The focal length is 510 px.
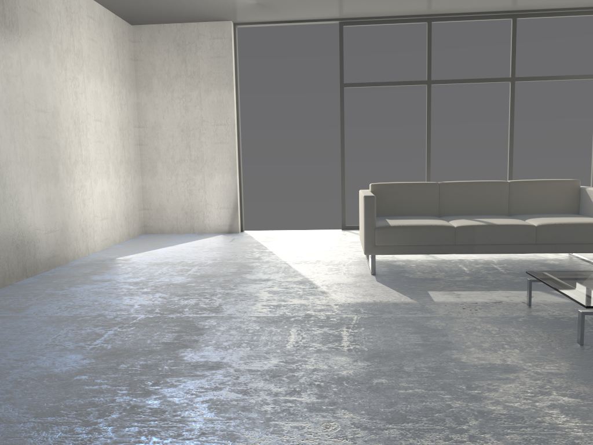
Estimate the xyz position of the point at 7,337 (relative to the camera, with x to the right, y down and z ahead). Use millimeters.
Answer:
(-1466, 582, 2602)

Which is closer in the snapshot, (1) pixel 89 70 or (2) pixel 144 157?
(1) pixel 89 70

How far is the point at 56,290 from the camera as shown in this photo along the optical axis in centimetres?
357

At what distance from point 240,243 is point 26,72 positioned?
2.54 meters

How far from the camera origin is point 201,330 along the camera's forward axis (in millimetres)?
2641

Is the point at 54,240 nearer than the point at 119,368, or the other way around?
the point at 119,368

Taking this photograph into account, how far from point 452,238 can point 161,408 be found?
256 centimetres

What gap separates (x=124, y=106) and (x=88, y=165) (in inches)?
45.2

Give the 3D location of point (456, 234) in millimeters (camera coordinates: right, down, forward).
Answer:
(1160, 86, 3720)

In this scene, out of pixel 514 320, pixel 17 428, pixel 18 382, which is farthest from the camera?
pixel 514 320

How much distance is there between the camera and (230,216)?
6268 mm

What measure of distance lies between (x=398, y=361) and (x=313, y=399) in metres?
0.50

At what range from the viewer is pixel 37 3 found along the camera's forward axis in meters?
4.17

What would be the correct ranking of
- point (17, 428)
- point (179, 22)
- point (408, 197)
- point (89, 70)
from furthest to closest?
1. point (179, 22)
2. point (89, 70)
3. point (408, 197)
4. point (17, 428)

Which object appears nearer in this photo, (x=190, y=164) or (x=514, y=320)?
(x=514, y=320)

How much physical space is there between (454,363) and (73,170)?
152 inches

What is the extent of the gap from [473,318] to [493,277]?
1.04 meters

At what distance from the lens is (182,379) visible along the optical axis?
2043 mm

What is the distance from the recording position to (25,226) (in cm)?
397

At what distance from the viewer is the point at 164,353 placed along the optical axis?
2.34 meters

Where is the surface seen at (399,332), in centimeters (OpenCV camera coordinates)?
(51, 54, 254)

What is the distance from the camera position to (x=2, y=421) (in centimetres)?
174

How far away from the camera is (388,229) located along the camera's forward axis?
3.75 m
